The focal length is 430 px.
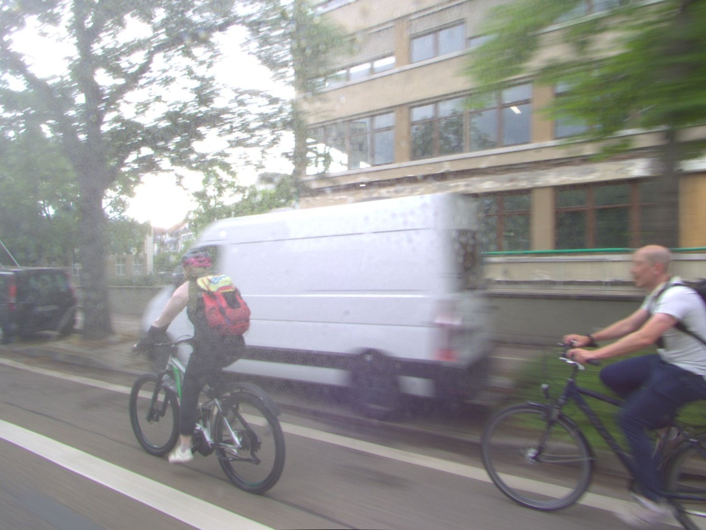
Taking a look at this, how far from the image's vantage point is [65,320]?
9.81 m

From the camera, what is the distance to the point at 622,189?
16568 mm

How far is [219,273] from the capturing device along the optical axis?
123 inches

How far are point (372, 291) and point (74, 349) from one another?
6881mm

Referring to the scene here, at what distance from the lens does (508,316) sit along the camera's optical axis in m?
8.86

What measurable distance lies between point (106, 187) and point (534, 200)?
48.4ft

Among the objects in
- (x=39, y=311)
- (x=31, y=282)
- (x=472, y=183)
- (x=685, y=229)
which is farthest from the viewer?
(x=472, y=183)

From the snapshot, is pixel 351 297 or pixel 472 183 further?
pixel 472 183

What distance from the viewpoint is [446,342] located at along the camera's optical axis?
14.8ft

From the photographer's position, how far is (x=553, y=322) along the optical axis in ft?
27.8

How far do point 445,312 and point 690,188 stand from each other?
8.32ft

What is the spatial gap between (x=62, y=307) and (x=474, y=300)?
10541 millimetres

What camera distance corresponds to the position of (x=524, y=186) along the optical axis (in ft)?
56.8

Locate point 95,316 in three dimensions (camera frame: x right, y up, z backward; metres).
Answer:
(-5.45, -1.05, -8.92)

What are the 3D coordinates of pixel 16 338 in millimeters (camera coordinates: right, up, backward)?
(-8528, -1785, -10556)

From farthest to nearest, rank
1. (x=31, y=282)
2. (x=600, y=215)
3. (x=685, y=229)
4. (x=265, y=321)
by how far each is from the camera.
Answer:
(x=600, y=215) → (x=31, y=282) → (x=685, y=229) → (x=265, y=321)

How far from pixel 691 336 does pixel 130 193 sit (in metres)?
51.8

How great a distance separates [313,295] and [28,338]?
9351 mm

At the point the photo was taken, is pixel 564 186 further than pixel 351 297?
Yes

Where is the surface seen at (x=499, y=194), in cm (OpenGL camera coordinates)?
(596, 277, -1800)

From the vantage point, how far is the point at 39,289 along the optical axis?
1112 centimetres

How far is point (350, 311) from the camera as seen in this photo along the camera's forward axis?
5018mm

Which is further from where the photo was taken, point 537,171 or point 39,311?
point 537,171
